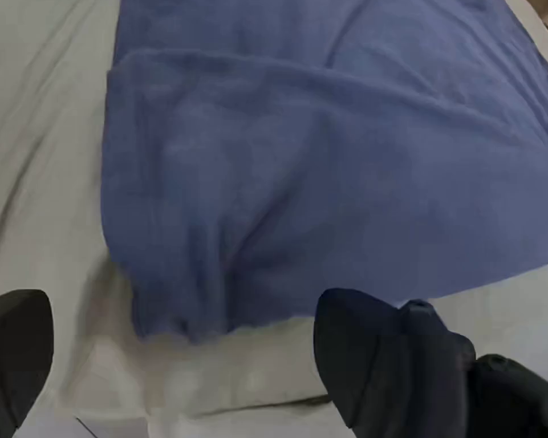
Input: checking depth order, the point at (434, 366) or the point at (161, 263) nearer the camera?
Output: point at (434, 366)
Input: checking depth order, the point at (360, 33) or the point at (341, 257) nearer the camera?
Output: point at (341, 257)
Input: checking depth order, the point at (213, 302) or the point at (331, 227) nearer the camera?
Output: point at (213, 302)
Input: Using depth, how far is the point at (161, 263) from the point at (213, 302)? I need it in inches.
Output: 1.1
